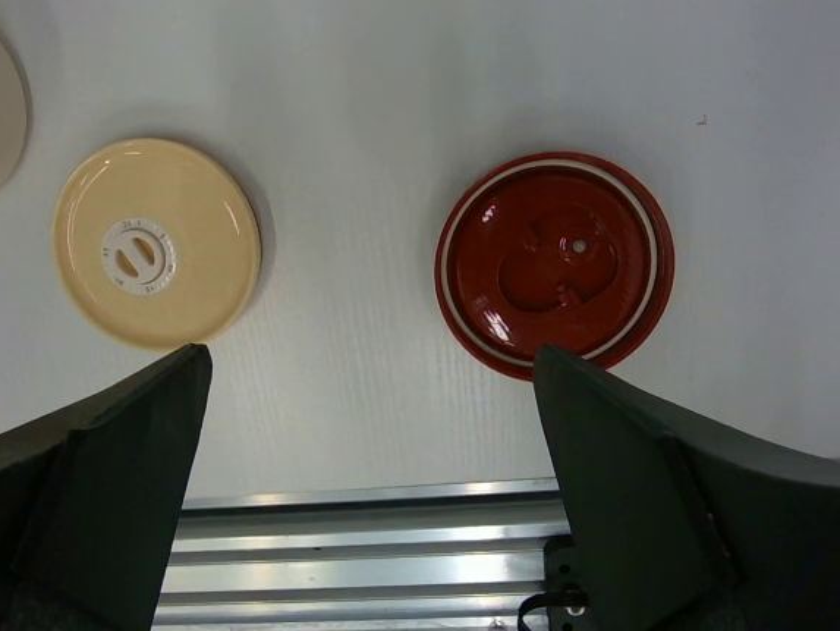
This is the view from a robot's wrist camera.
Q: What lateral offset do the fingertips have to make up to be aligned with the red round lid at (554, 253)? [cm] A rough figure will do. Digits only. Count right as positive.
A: 9
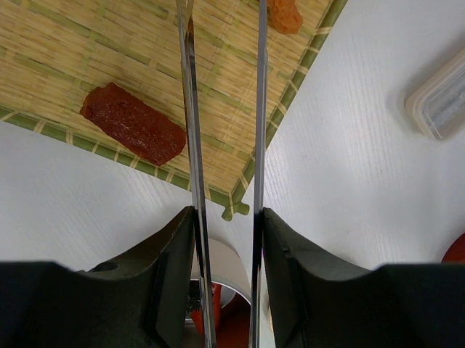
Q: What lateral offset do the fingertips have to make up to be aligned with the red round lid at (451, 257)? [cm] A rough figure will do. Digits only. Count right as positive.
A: 24
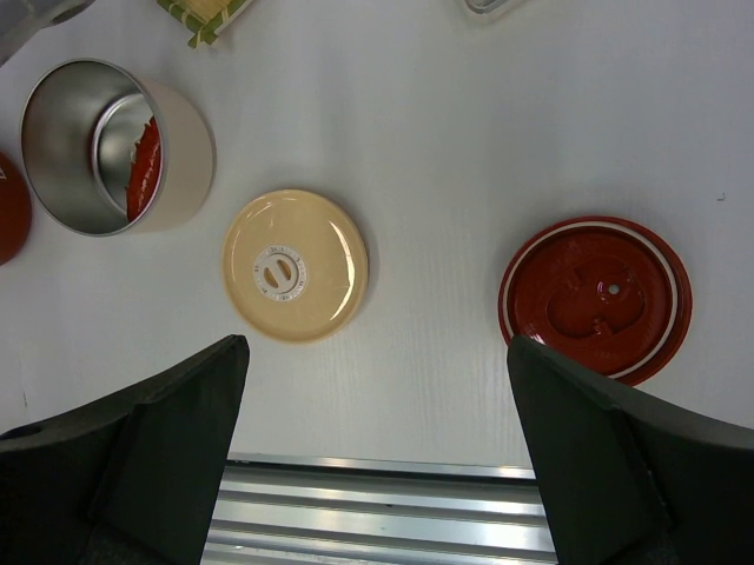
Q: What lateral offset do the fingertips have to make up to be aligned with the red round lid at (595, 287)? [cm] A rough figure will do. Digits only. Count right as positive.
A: 14
